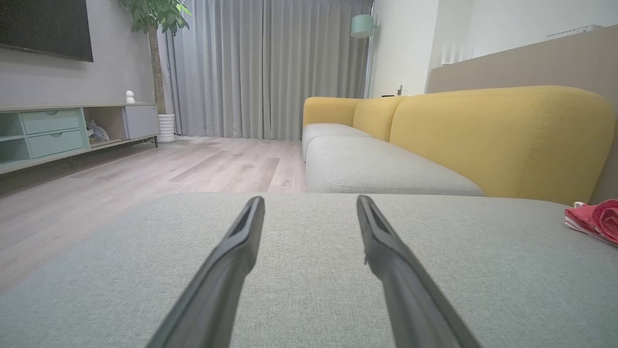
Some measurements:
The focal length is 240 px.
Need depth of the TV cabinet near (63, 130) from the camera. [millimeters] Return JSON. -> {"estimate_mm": 1542}
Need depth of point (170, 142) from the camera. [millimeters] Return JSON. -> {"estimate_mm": 3040}
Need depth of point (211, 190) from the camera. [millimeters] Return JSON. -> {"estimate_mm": 1532}
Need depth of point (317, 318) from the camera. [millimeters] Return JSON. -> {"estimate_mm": 218}
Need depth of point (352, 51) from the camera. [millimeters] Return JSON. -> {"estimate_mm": 3451}
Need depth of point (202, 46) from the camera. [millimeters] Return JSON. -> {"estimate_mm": 3338}
